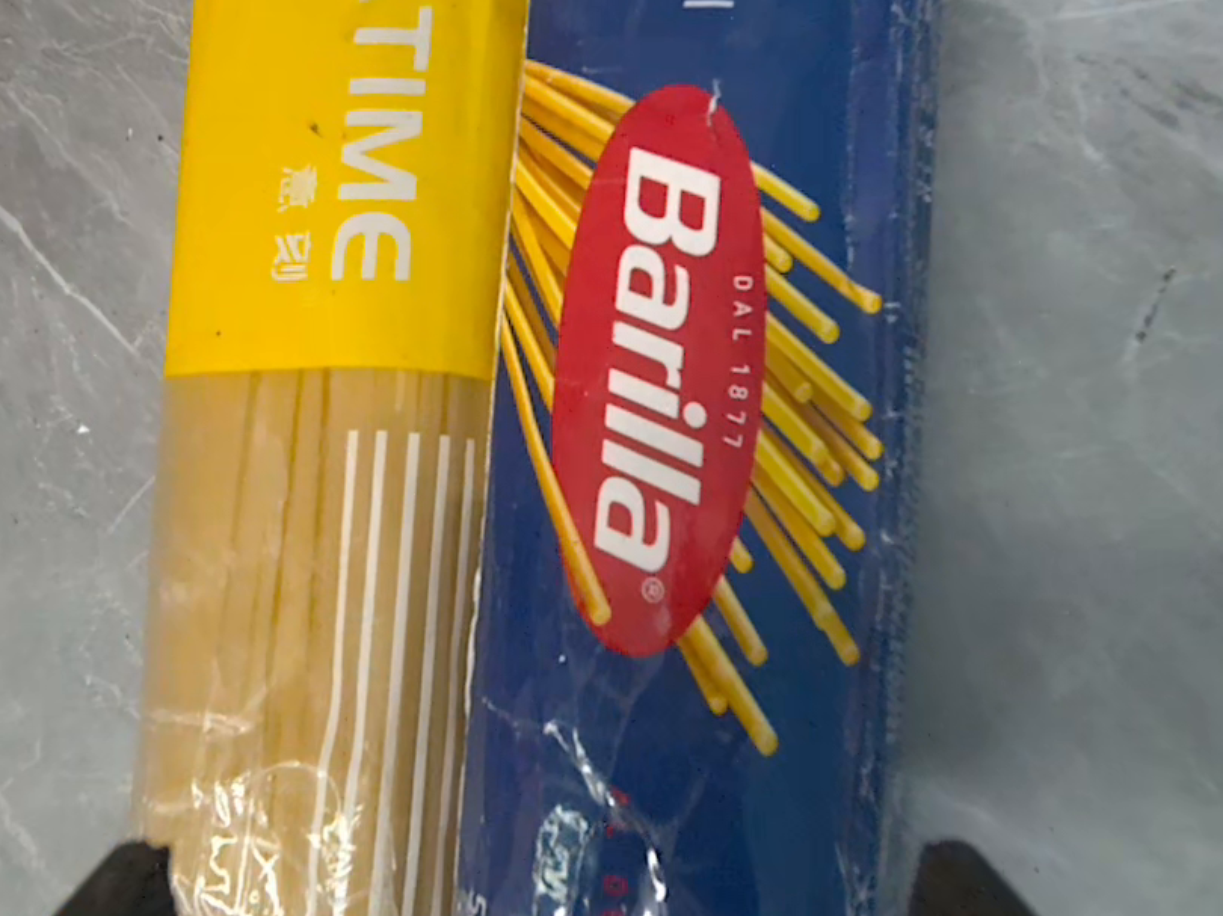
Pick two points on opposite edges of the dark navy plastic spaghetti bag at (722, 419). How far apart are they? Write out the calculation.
True size ≈ 6.6 cm
Endpoints: (497, 402), (915, 434)
Size in pixels = √((915 - 497)² + (434 - 402)²) = 419 px
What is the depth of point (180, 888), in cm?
17.5
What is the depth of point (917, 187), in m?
0.165
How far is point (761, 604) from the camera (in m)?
0.148
